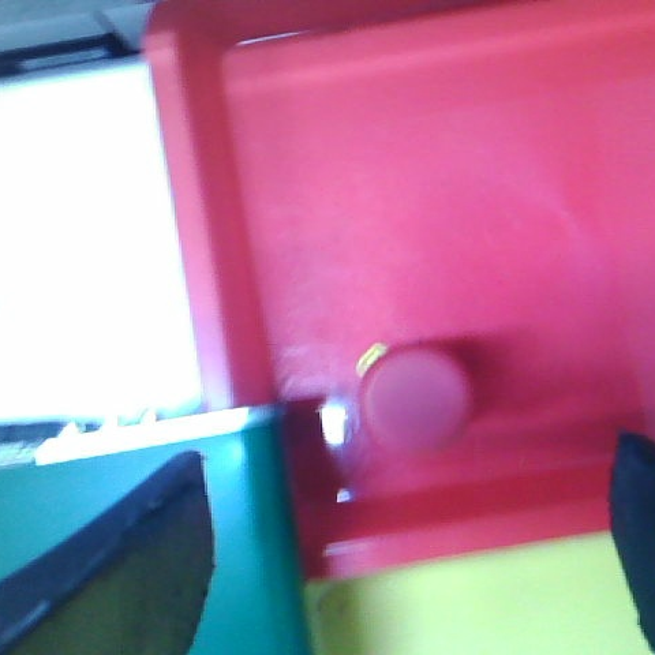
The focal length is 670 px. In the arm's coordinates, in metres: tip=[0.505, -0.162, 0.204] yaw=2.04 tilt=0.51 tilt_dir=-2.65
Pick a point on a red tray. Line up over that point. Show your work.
Red tray: pixel (579, 198)
Spot straight below the gripper: (423, 459)
Gap right in the picture ≈ 0.072 m
Gap up in the picture ≈ 0.107 m
Picture right, in the arm's axes = (cos(yaw), sin(yaw)) = (cos(2.04), sin(2.04)) = (-0.452, 0.892)
Picture up, in the arm's axes = (-sin(yaw), cos(yaw)) = (-0.892, -0.452)
Move = gap right × picture right + gap up × picture up = 0.072 × (-0.452, 0.892) + 0.107 × (-0.892, -0.452) = (-0.128, 0.016) m
Target = tip + move = (0.505, -0.162) + (-0.128, 0.016) = (0.377, -0.146) m
Length of the move = √((-0.128)² + 0.016²) = 0.129 m
Lined up before the move (within 0.02 m)? 0.129 ≥ 0.02, so no
